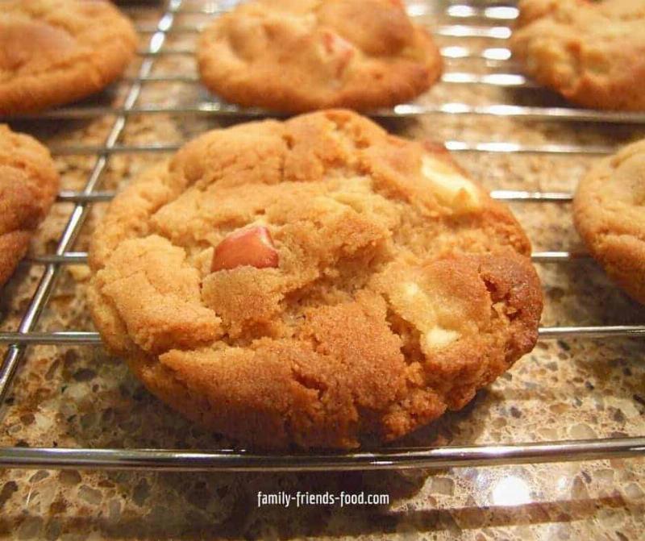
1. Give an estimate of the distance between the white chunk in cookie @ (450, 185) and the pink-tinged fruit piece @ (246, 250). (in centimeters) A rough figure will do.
It's about 4 centimetres.
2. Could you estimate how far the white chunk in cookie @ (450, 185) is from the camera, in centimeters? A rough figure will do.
Somewhere near 16 centimetres.
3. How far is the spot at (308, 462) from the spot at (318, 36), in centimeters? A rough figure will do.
Best guess: 11 centimetres.
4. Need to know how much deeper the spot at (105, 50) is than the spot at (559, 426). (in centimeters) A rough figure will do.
The gap is 6 centimetres.
